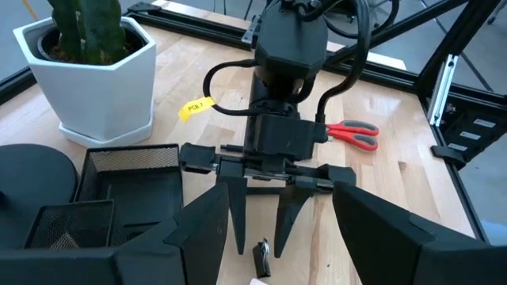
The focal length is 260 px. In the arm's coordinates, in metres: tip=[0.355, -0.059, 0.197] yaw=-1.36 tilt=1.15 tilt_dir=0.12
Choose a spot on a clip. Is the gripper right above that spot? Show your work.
Clip: at (261, 257)
Where the gripper would land: below the picture
Gap right in the picture ≈ 0.035 m
Gap up in the picture ≈ 0.049 m
Picture right, in the arm's axes = (cos(yaw), sin(yaw)) = (cos(-1.36), sin(-1.36)) = (0.209, -0.978)
Picture up, in the arm's axes = (-sin(yaw), cos(yaw)) = (0.978, 0.209)
Move = gap right · picture right + gap up · picture up = 0.035 · (0.209, -0.978) + 0.049 · (0.978, 0.209) = (0.055, -0.024) m
Target = tip + move = (0.355, -0.059) + (0.055, -0.024) = (0.410, -0.083) m
Length of the move = √(0.055² + (-0.024)²) = 0.060 m
Lined up (within 0.02 m)? 0.060 ≥ 0.02, so no
